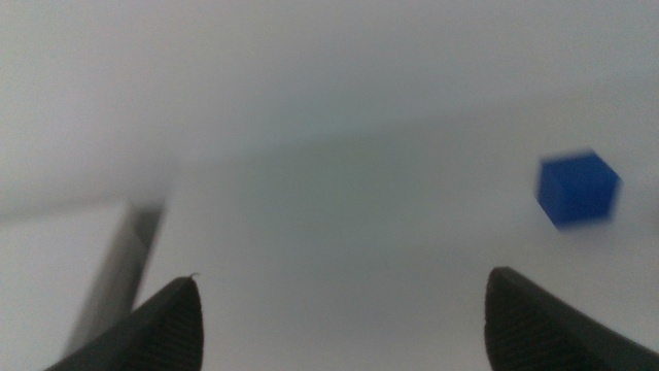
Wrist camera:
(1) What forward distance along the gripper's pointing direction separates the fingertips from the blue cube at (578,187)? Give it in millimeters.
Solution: 254 mm from the fingertips.
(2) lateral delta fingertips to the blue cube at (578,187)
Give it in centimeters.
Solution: It's 20.0 cm to the right.
